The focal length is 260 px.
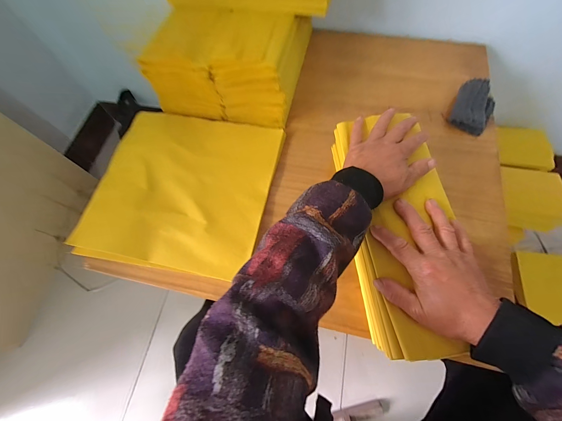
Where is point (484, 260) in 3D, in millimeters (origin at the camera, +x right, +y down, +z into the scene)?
(317, 79, 404)

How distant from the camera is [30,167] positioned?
80.9 cm

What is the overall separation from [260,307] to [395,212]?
0.719 feet

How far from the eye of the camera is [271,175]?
475mm

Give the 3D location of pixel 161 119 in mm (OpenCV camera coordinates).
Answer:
(-240, -184, 519)

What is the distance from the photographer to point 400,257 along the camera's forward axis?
295mm

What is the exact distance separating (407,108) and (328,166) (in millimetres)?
218

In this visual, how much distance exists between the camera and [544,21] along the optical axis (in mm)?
827

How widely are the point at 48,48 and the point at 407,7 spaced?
4.395 feet

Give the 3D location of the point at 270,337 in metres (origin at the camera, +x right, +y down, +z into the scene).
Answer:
(-0.008, 0.089, 0.180)

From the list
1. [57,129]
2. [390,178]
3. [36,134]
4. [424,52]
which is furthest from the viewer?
[57,129]

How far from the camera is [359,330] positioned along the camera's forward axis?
1.218ft

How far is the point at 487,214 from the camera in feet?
1.385

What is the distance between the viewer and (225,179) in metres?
0.475

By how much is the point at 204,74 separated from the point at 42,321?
3.224ft

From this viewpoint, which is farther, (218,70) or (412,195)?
(218,70)

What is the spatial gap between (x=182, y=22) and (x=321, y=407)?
0.734 meters

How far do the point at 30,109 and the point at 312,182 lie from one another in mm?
996

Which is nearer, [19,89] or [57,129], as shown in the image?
[19,89]

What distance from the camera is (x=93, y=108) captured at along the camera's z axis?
1.055 metres

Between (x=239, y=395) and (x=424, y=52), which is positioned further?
(x=424, y=52)

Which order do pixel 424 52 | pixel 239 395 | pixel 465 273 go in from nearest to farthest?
pixel 239 395
pixel 465 273
pixel 424 52

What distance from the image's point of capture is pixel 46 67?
0.890m
